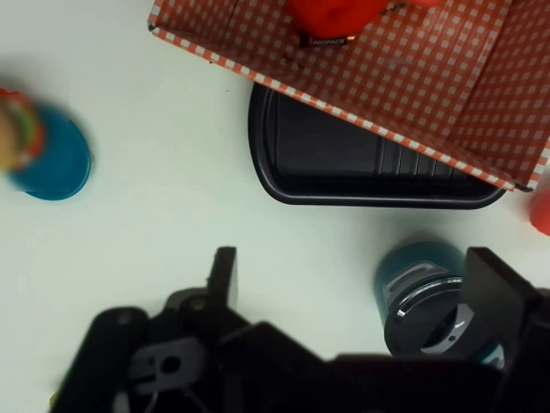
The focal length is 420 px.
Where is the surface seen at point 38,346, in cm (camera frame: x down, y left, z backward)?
(17.9, 30.4, -53.4)

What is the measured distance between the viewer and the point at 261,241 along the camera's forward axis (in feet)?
1.52

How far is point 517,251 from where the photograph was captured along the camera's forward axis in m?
0.46

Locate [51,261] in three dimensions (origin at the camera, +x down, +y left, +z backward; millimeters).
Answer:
(64, 260, -485)

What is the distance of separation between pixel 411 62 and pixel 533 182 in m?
0.14

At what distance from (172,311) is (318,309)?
1.315ft

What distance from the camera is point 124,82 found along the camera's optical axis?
406mm

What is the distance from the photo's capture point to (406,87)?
35.4 cm

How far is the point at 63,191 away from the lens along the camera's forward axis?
17.31 inches

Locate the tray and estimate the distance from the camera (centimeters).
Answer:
(322, 138), 41.6 centimeters

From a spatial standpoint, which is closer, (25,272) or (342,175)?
(342,175)

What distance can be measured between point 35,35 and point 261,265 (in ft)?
1.05

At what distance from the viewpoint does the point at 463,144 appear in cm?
33.8

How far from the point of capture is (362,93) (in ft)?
1.17

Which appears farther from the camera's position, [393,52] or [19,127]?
[19,127]

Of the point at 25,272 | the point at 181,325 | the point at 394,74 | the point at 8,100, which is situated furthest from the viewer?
the point at 25,272

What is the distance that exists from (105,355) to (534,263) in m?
0.49

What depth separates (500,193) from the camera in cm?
40.9
